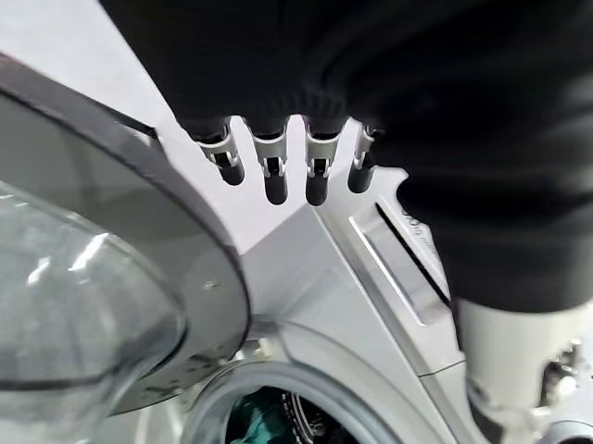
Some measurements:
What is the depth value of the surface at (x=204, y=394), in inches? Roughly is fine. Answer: 15 in
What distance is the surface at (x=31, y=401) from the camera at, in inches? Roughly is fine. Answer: 9 in
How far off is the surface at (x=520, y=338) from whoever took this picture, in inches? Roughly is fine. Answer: 3 in
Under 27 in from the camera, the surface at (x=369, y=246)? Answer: yes
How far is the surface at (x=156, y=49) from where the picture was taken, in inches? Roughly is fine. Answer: 3 in
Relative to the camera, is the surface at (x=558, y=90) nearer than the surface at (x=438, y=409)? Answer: yes
